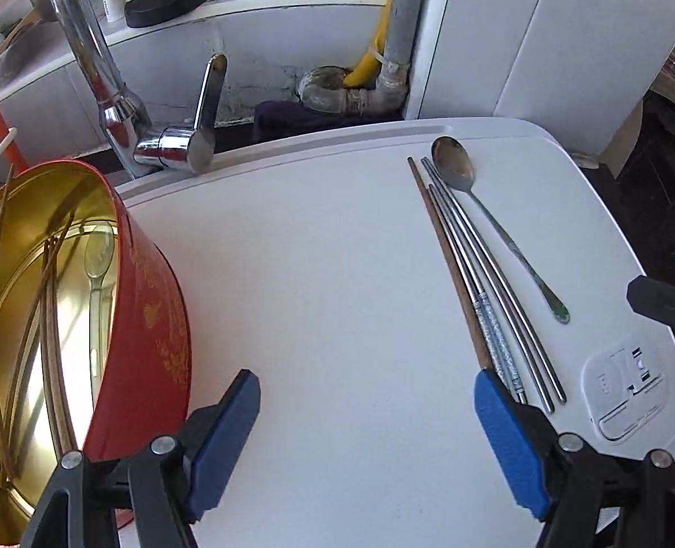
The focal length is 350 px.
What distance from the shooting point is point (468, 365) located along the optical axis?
0.198 metres

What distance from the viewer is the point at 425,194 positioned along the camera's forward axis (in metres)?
0.261

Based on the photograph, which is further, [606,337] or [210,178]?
[210,178]

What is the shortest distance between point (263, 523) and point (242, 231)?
19.6 cm

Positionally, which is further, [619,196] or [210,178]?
[619,196]

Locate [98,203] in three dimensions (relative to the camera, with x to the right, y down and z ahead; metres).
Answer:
(-0.194, -0.058, 0.227)

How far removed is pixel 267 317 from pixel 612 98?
440mm

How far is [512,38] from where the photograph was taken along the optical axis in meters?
0.237

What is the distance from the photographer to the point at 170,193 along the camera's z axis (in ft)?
0.882

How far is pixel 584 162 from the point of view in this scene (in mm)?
374

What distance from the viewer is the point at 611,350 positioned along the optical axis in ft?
0.641

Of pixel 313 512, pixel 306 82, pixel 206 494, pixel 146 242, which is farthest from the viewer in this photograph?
pixel 306 82

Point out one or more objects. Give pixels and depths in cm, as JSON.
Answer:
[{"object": "pale spoon", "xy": [99, 267], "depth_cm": 22.7}, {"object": "red tin", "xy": [144, 323], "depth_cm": 14.9}]

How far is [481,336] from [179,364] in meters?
0.187

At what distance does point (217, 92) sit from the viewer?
252mm

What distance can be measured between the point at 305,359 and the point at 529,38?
34.1 cm

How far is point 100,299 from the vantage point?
217mm

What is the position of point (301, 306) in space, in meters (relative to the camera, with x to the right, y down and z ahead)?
(-0.023, 0.020, 0.219)
